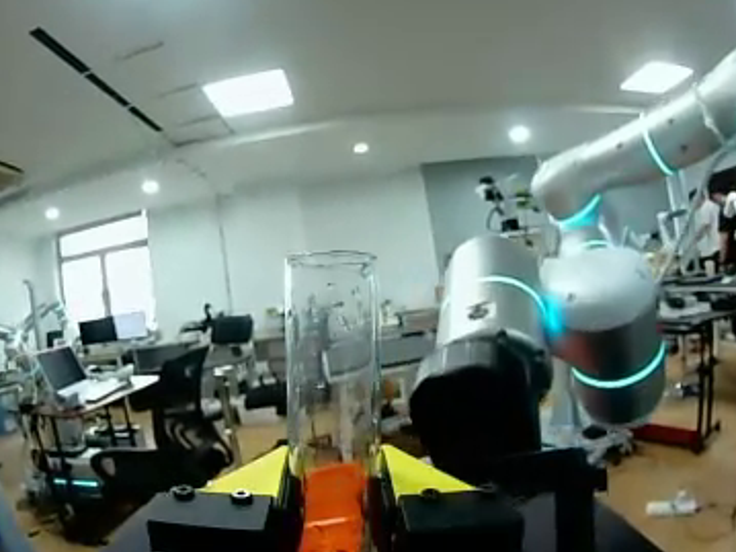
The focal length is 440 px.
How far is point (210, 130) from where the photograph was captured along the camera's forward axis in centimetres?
357.9

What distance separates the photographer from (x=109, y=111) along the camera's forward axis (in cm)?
266.7

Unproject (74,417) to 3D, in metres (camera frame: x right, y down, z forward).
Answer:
(-1.208, 0.587, 1.441)

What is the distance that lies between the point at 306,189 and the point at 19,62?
377.0 centimetres

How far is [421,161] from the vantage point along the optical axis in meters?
5.34

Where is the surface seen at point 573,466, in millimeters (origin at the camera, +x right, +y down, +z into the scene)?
(119, 107, 212)

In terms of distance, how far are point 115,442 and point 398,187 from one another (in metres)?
4.26

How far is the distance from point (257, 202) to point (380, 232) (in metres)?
1.55

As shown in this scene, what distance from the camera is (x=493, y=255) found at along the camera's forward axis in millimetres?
409

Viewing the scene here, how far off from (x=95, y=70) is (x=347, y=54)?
1.69 m

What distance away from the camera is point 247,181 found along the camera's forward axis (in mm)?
5003

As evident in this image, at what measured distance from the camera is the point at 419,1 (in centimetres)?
221.3

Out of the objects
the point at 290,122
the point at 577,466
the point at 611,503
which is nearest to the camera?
the point at 577,466

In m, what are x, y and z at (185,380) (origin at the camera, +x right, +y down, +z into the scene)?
(-0.702, 0.406, 1.550)

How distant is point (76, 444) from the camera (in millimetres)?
2191

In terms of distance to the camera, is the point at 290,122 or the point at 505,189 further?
the point at 290,122

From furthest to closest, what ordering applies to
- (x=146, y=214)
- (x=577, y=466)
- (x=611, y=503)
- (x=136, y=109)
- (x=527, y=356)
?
(x=146, y=214)
(x=136, y=109)
(x=611, y=503)
(x=527, y=356)
(x=577, y=466)

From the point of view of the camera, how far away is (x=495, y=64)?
3139 mm

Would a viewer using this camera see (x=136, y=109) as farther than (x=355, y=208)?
No

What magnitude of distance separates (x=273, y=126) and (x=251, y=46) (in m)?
1.39

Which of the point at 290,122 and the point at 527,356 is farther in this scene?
the point at 290,122

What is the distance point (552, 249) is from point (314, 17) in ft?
6.15

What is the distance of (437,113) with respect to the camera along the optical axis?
3910 millimetres
